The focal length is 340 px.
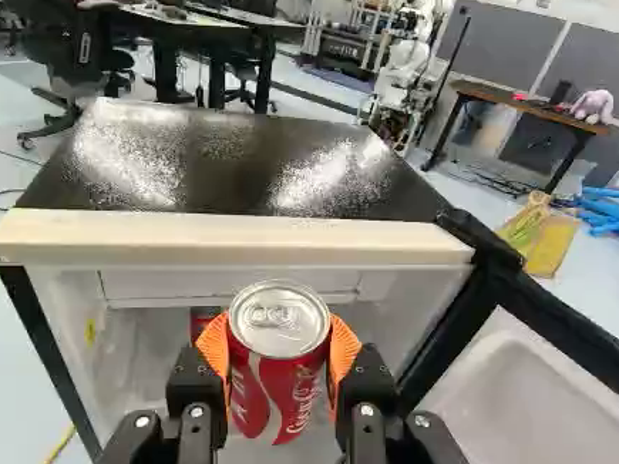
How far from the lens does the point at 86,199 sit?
302mm

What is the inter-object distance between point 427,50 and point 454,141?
88.0cm

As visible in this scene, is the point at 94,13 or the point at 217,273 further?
the point at 94,13

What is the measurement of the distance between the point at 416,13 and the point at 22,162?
2680mm

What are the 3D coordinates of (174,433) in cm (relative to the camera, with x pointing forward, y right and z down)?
(11.1, -4.9, 7.3)

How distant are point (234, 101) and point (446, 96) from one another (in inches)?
76.98

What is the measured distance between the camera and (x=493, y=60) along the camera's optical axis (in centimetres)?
311.5

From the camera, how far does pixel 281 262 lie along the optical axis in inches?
12.10

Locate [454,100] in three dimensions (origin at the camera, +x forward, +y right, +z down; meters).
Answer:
(3.160, 1.214, -1.093)

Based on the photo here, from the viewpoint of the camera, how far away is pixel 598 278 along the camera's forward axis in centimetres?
212.4

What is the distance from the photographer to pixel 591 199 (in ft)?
9.577

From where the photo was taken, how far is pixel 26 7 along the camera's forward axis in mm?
1638

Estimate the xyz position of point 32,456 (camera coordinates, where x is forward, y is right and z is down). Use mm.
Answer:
(697, -672, 540)

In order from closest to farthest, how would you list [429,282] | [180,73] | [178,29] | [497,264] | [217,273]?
[217,273] → [497,264] → [429,282] → [178,29] → [180,73]

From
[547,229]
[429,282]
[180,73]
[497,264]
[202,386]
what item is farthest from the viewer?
[180,73]

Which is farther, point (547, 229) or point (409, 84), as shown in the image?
point (409, 84)

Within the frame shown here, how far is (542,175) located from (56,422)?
3628 millimetres

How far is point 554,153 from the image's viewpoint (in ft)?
9.857

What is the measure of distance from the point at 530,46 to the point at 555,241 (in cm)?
185.4

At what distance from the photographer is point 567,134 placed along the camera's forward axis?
114.74 inches

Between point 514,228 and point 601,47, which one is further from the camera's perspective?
point 601,47

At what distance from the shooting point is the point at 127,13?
1720 millimetres

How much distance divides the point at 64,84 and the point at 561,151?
11.656ft
